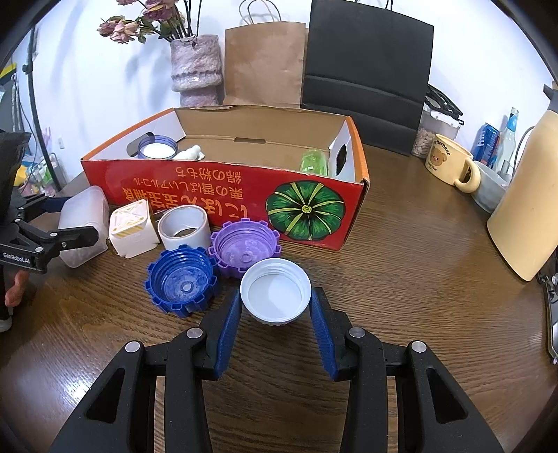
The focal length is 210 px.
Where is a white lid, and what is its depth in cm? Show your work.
Location: (276, 296)
Edge pixels: (251, 266), (300, 315)
Size in the image = √((300 − 251)² + (315 − 266)²) = 69 px
Real size ≈ 3.9 cm
Depth = focal length × real size / size in the image = 210 × 3.9 / 69 = 11.9 cm
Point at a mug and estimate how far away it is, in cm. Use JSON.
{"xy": [450, 164], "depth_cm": 28.7}
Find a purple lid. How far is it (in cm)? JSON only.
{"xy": [244, 247], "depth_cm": 16.2}
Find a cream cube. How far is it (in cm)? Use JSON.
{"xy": [131, 227], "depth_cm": 14.8}
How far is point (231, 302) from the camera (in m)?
0.10
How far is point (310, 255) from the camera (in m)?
0.18
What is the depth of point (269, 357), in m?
0.12
